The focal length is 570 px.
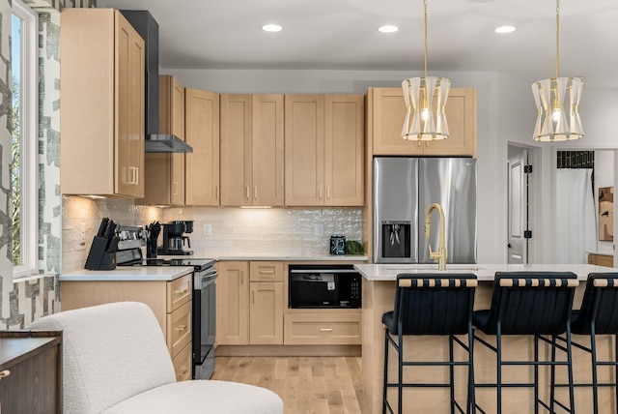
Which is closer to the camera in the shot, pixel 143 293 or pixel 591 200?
pixel 143 293

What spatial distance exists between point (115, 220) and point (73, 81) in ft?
4.29

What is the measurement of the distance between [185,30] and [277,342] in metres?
2.77

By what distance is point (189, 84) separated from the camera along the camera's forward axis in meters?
5.66

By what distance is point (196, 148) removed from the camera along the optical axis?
529cm

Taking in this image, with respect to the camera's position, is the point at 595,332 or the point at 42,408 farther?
the point at 595,332

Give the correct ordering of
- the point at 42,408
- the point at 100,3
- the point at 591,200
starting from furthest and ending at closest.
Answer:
the point at 591,200
the point at 100,3
the point at 42,408

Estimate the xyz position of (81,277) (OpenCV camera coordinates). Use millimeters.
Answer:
(-1295, 399, 3256)

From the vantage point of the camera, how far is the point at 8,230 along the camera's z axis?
2.23 m

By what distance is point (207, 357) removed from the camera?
430 cm

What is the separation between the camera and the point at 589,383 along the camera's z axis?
11.1ft

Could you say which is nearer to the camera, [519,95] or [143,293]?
[143,293]

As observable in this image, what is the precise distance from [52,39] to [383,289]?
94.7 inches

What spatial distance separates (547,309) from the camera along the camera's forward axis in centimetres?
291

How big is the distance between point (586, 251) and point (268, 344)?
4.94 m

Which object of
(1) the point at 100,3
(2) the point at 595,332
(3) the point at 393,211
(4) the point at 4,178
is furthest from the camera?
(3) the point at 393,211

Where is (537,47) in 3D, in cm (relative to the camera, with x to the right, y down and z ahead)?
(195, -136, 489)

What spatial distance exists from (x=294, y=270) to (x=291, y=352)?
765mm

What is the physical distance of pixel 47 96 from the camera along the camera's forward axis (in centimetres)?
330

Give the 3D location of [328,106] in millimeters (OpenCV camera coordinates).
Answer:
(187, -943, 5395)

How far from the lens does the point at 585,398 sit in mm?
3426

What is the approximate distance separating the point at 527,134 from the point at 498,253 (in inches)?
52.2

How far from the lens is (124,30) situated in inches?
138
